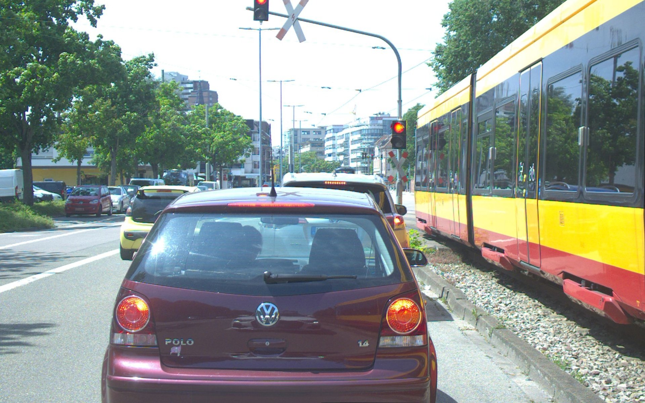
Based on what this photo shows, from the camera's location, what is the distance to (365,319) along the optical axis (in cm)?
520

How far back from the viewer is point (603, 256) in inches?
411

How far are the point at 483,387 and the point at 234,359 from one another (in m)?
3.97

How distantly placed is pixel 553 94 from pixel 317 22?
17.4 m

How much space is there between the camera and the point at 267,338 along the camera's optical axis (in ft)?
16.9

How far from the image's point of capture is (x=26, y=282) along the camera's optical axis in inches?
662

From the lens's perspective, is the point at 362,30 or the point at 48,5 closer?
the point at 362,30

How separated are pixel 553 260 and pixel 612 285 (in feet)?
9.11

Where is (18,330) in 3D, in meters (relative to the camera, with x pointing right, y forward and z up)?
(-3.03, 11.54, -1.33)

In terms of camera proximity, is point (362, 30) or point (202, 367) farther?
point (362, 30)

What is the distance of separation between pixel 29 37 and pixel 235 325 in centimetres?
3839

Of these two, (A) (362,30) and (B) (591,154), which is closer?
(B) (591,154)

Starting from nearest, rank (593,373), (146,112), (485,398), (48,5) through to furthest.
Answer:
(485,398), (593,373), (48,5), (146,112)

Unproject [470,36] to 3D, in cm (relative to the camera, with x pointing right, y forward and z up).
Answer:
(973, 7442, 1035)

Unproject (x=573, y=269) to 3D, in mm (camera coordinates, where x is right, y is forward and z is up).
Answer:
(2600, 11808, -732)

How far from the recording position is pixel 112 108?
207 feet

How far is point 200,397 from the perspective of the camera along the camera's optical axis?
5116mm

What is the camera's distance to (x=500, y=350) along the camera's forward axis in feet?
35.6

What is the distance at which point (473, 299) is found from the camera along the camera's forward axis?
14274 millimetres

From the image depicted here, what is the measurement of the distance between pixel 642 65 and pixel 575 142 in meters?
2.14

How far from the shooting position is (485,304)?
47.6 ft

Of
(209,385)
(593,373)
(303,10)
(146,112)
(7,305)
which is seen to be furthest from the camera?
(146,112)

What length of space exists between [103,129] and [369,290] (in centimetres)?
5887
